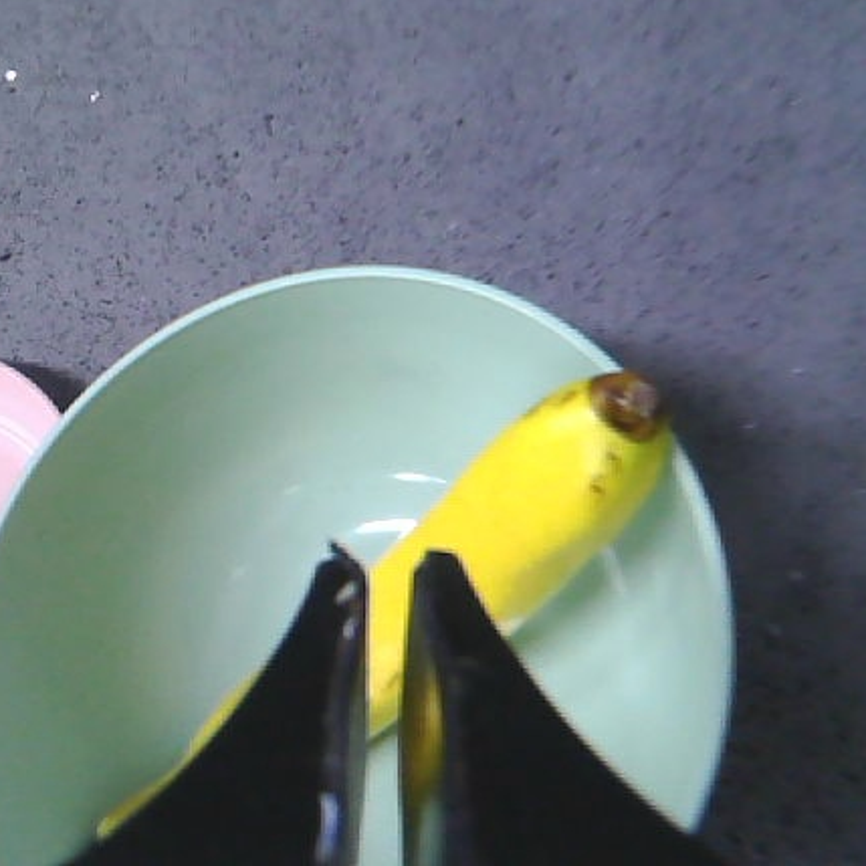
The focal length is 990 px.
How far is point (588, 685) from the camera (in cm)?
25.7
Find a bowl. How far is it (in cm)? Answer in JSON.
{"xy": [309, 410], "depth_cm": 32.2}
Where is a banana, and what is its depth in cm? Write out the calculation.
Location: (564, 477)
Edges: (448, 491), (547, 598)
Size in pixels = sqrt((547 - 448)^2 + (598 - 491)^2) = 146 px
Actual size: about 3.6 cm
Distance from the camera = focal length * actual size / size in pixels = 990 * 3.6 / 146 = 24.4 cm
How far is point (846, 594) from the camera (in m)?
0.297
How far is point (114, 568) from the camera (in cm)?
30.5
